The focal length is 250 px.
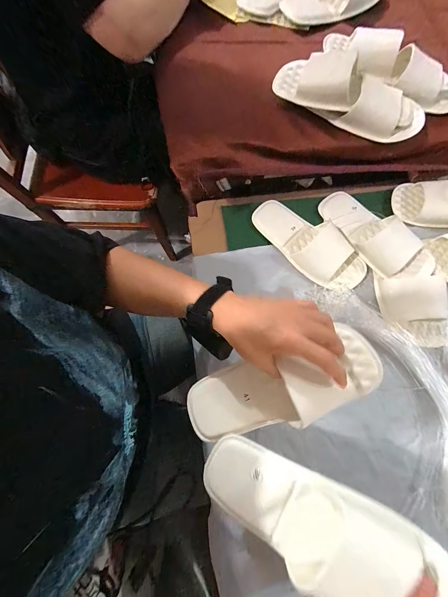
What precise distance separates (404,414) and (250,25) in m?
0.79

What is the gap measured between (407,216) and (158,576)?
2.979 ft

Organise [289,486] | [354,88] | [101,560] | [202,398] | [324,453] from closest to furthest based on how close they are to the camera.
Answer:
[289,486] → [202,398] → [324,453] → [354,88] → [101,560]

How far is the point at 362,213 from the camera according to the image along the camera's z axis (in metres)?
0.48

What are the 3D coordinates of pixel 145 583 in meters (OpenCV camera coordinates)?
(-0.161, 0.583, 0.505)

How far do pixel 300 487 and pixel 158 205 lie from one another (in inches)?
34.50

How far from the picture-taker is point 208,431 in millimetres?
324

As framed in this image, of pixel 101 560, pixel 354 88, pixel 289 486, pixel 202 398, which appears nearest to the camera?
pixel 289 486

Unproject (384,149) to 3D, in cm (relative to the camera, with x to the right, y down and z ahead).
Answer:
(28.1, -26.1, 43.3)

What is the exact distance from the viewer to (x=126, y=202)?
782 mm

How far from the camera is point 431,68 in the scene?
421mm

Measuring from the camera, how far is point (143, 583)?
1.649ft

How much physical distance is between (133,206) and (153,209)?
0.374 feet

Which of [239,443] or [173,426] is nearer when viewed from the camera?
[239,443]

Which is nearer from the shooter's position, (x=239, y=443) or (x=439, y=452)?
(x=239, y=443)

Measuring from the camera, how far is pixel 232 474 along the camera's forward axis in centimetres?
29.6

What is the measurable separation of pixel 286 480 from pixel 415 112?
0.59 m

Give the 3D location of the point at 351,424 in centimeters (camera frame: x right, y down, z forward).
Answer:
(20.2, 20.0, 39.1)

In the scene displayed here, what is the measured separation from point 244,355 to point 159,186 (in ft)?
2.37

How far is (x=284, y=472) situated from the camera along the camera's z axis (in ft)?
0.93

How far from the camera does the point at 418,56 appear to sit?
1.364ft

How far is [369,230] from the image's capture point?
474 millimetres
